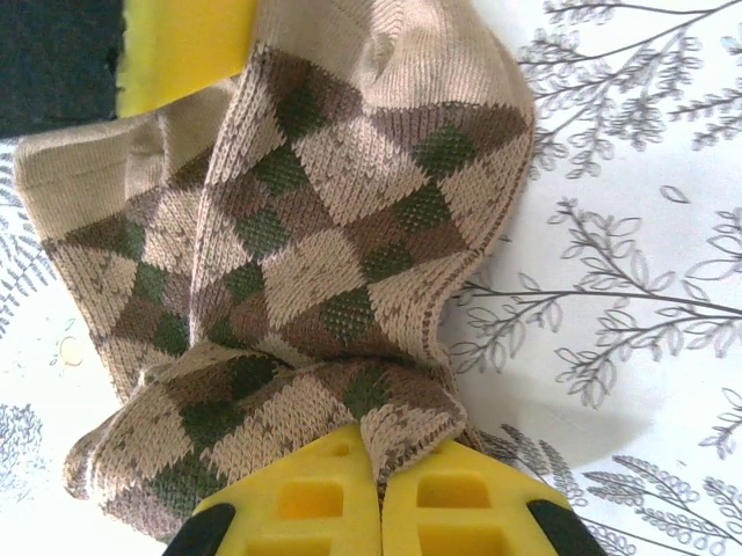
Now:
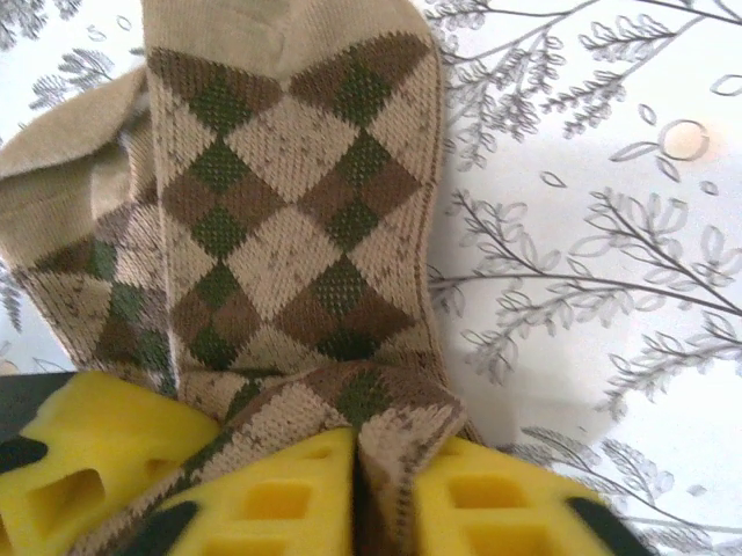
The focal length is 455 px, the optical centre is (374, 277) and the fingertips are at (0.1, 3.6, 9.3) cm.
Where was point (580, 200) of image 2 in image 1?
[704, 219]
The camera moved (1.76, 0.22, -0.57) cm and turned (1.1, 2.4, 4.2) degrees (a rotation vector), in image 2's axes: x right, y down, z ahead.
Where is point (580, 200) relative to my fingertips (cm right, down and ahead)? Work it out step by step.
Same point in image 1: (704, 219)
Lens distortion: small
Corrected for the turn = (704, 219) rotated by (-1.1, -2.4, -4.2) degrees = (670, 207)
Shift in x = 670 - 580 = 90 px
Pixels from centre = 670 - 374 = 296 px
Depth = (focal length * move right - pixels from centre * move ahead) / shift = (455 * 1.76 - 296 * (-0.57)) / 90 = (800.8 - (-168.72)) / 90 = 969.52 / 90 = 10.8 cm
Right of the camera = (x - centre x) * depth / focal length = (580 - 374) * 10.8 / 455 = 4.9 cm
Down from the camera = (y - centre y) * depth / focal length = (200 - 277) * 10.8 / 455 = -1.8 cm
Offset = (right, down, depth) - fingertips = (4.9, -1.8, 10.8) - (0.1, 3.6, 9.3) = (4.8, -5.4, 1.5) cm
Between the fingers? no
